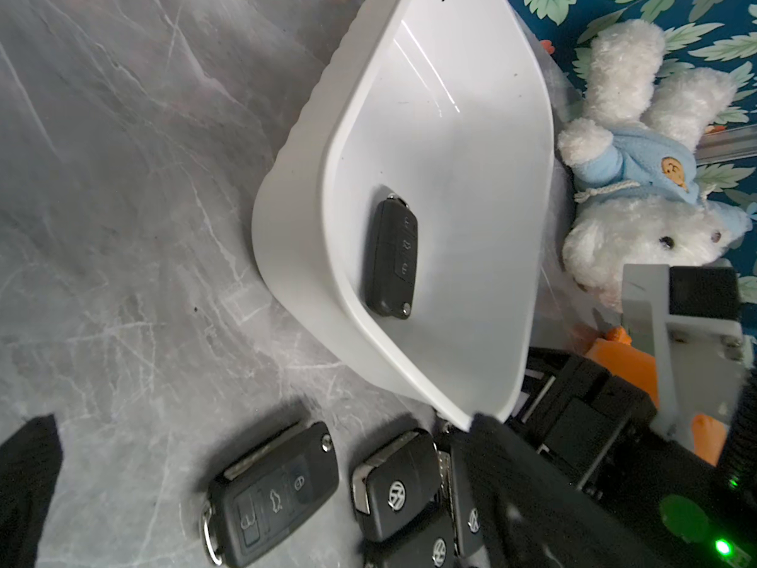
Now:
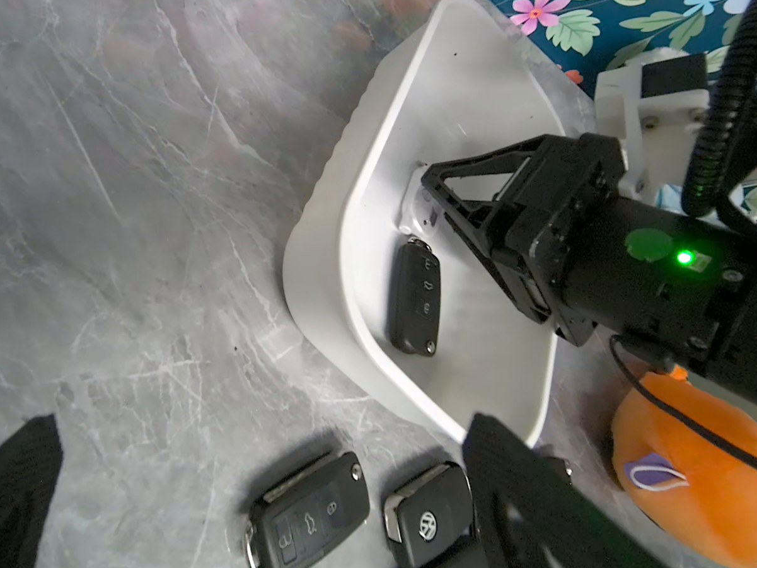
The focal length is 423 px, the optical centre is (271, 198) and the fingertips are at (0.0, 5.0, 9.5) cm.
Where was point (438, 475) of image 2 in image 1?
[408, 442]
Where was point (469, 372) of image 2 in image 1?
[443, 334]
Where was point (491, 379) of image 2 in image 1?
[466, 343]
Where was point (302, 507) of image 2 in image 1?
[268, 483]
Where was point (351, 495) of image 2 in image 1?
[320, 468]
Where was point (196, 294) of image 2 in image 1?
[150, 246]
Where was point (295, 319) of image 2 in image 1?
[265, 279]
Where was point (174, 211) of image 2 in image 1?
[125, 148]
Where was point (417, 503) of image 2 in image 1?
[387, 472]
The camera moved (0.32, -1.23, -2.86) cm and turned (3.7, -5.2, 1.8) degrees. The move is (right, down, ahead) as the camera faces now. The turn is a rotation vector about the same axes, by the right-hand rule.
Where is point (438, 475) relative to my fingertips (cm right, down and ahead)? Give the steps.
Same point in image 1: (408, 442)
Lens distortion: small
Corrected for the turn = (408, 442) rotated by (-3.7, 5.2, -1.8) degrees = (467, 484)
Disparity in x = 467 - 438 = 29 px
Pixels from centre = 467 - 271 = 196 px
Depth = (focal length * move right - pixels from centre * move ahead) / disparity = (423 * 0.32 - 196 * (-2.86)) / 29 = (135.36 - (-560.56)) / 29 = 695.92 / 29 = 24.0 cm
Right of the camera: about 9.6 cm
Down from the camera: about 14.8 cm
From the fingertips = (right, down, depth) - fingertips = (9.6, 14.8, 24.0) - (0.0, 5.0, 9.5) = (9.6, 9.8, 14.5) cm
Between the fingers? no
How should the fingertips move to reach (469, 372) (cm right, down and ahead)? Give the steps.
Same point in image 1: (443, 334)
Lens distortion: small
Corrected for the turn = (443, 334) rotated by (-3.7, 5.2, -1.8) degrees = (499, 365)
Disparity in x = 499 - 469 = 30 px
Pixels from centre = 499 - 271 = 228 px
Depth = (focal length * move right - pixels from centre * move ahead) / disparity = (423 * 0.32 - 228 * (-2.86)) / 30 = (135.36 - (-652.08)) / 30 = 787.44 / 30 = 26.2 cm
Right of the camera: about 12.4 cm
Down from the camera: about 10.1 cm
From the fingertips = (right, down, depth) - fingertips = (12.4, 10.1, 26.2) - (0.0, 5.0, 9.5) = (12.4, 5.1, 16.7) cm
Between the fingers? no
